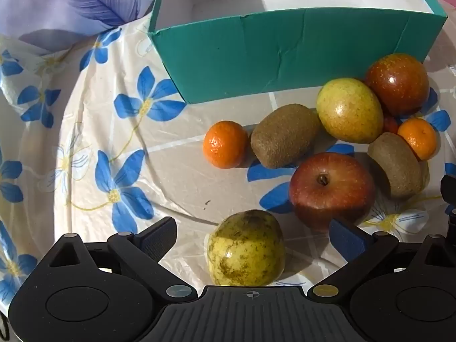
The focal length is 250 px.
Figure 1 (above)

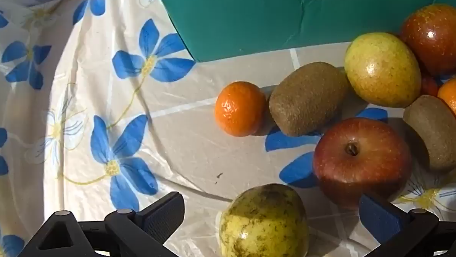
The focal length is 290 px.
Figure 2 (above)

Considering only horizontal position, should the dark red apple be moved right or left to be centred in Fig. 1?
left
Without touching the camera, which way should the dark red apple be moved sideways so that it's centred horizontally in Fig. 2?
left
